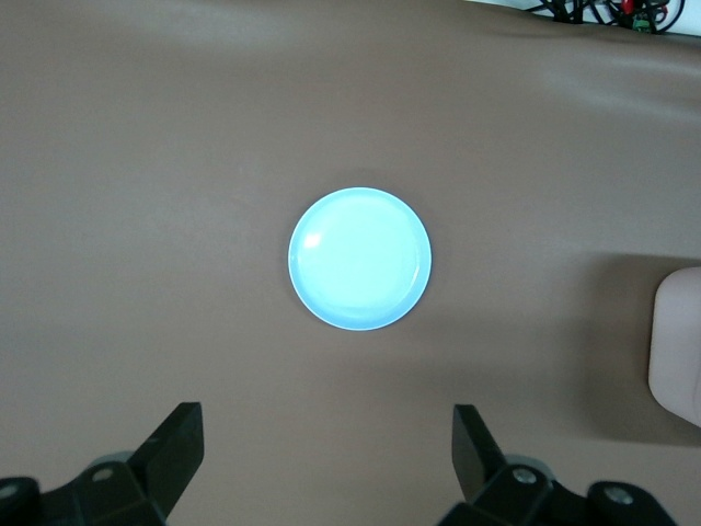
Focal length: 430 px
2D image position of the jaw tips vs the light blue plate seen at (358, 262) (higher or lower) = lower
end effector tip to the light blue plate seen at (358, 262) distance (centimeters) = 40
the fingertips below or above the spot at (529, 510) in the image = above
